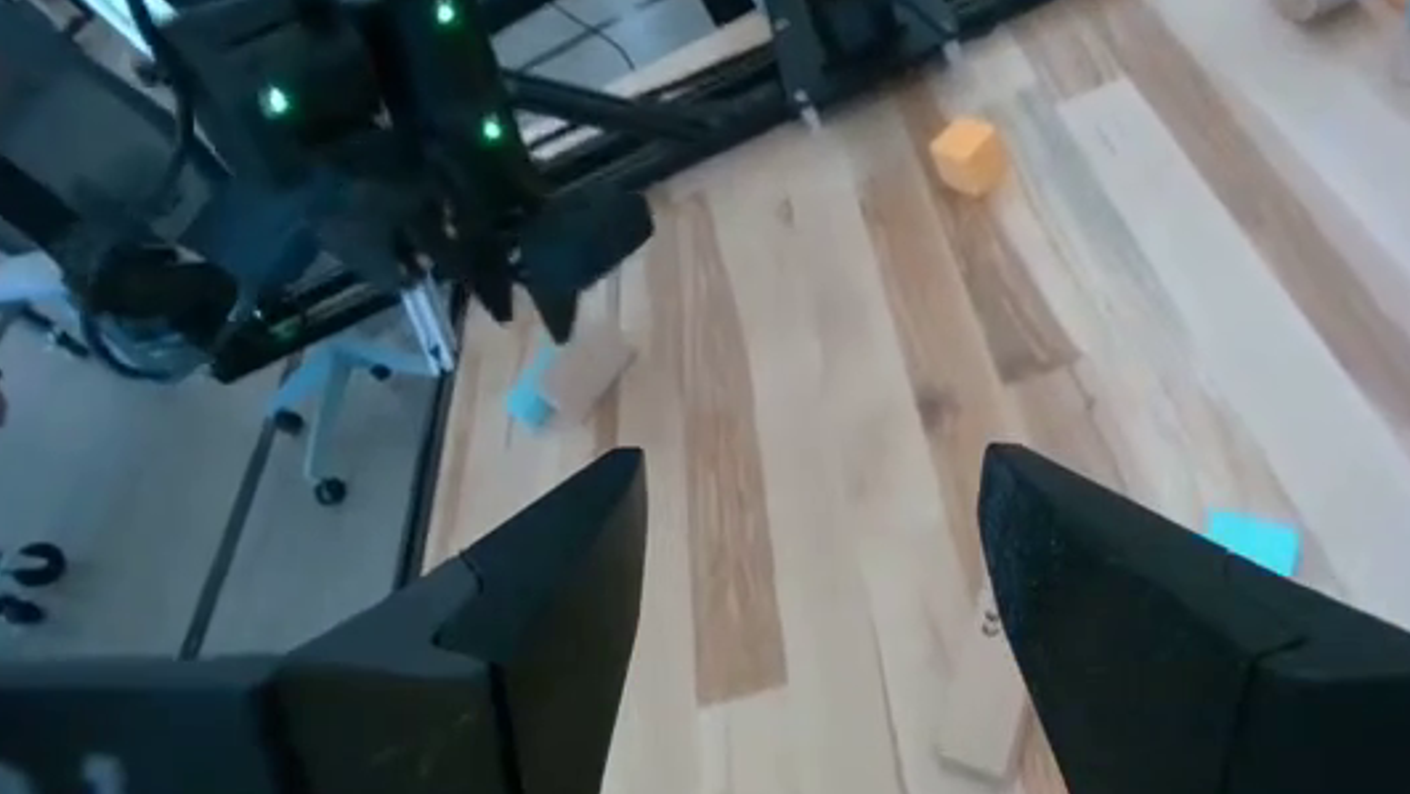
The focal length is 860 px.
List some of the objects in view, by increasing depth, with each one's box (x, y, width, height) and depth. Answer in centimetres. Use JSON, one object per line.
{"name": "wooden block", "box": [937, 584, 93, 197], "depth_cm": 32.8}
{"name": "orange block", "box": [929, 117, 80, 80], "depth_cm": 49.8}
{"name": "blue block", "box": [505, 343, 53, 87], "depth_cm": 56.1}
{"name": "office chair", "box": [268, 327, 189, 180], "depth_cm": 226.2}

